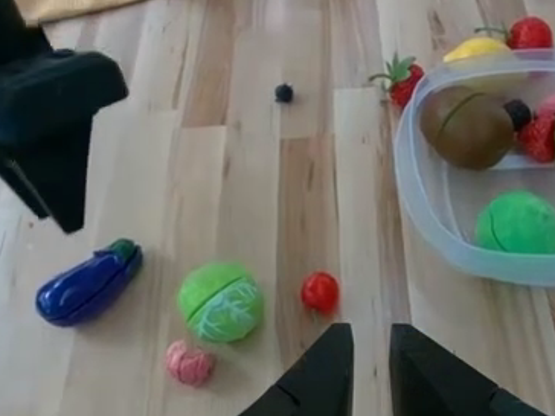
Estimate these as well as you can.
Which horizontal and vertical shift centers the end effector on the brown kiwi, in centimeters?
8 cm right / 3 cm up
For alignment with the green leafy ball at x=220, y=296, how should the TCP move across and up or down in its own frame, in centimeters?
8 cm left / 6 cm down
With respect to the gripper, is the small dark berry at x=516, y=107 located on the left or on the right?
right
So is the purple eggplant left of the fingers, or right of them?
left
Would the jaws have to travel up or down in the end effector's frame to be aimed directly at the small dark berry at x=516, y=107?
up
